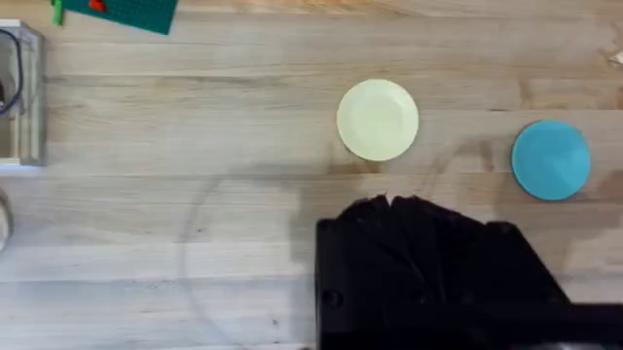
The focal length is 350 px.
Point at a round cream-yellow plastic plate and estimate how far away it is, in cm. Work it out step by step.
Location: (377, 111)
Opposite edges: (337, 120), (418, 120)
Size in the image = 418 - 337 = 81 px
True size ≈ 11.3 cm
Distance from the camera = focal length × true size / size in the image = 350 × 11.3 / 81 = 48.8 cm
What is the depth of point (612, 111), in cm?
52.1
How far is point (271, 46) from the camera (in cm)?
49.9
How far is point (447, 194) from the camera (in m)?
0.502
